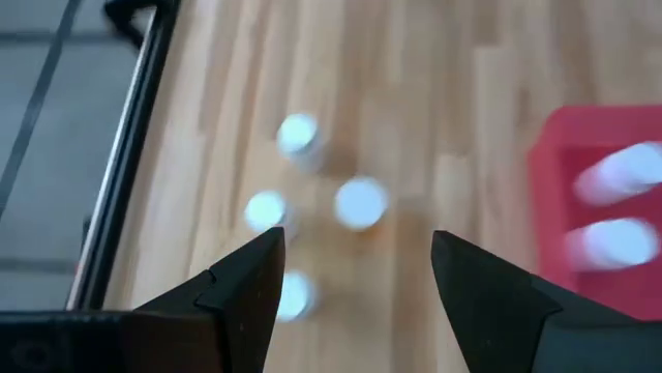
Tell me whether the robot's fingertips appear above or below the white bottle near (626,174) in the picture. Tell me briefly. The robot's fingertips appear below the white bottle near (626,174) in the picture.
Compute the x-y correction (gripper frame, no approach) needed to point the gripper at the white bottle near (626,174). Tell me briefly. You'd move 237 millimeters to the right and 28 millimeters down.
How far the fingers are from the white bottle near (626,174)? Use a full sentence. The white bottle near (626,174) lies roughly 295 millimeters from the fingertips.
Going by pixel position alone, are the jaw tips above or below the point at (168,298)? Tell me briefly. The jaw tips appear above the point at (168,298) in the picture.
